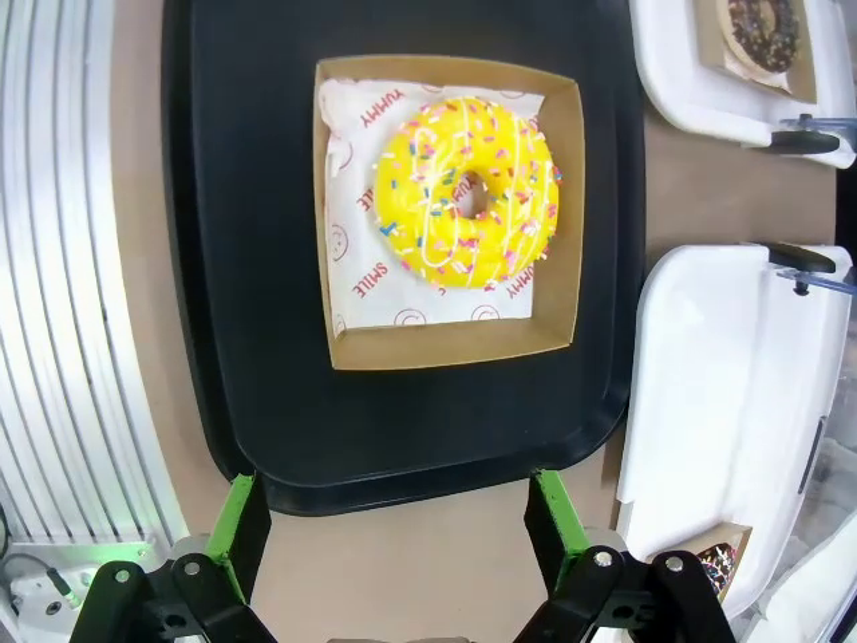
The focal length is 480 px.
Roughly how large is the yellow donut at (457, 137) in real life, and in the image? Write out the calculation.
Real span: about 9.0 cm
Edge pixels: (464, 286), (471, 97)
Span in pixels = sqrt((471 - 464)^2 + (286 - 97)^2) = 189 px
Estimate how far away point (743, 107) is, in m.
0.28
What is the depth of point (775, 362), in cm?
36.5
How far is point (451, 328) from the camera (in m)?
0.26
